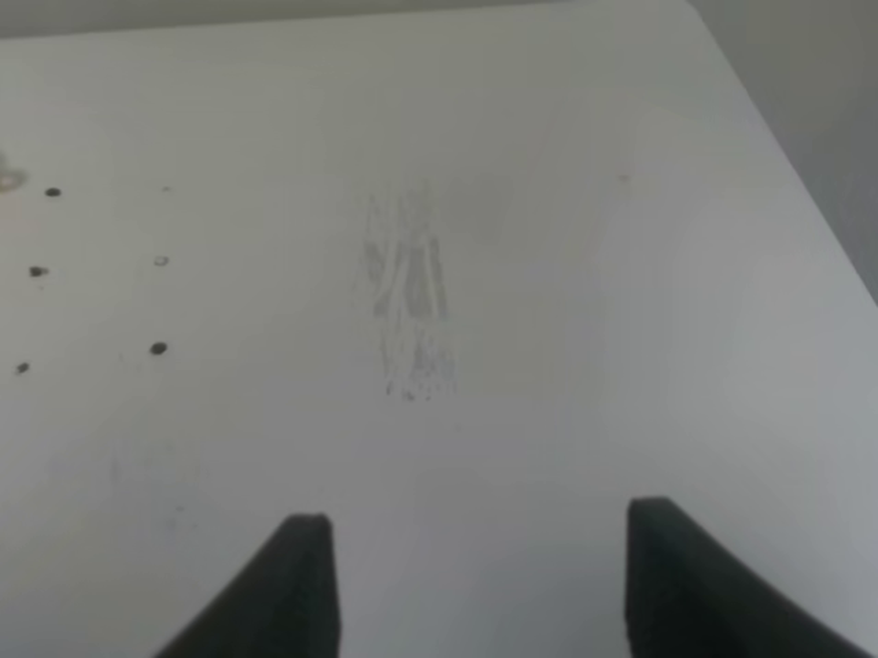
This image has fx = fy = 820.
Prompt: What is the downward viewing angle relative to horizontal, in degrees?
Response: 50

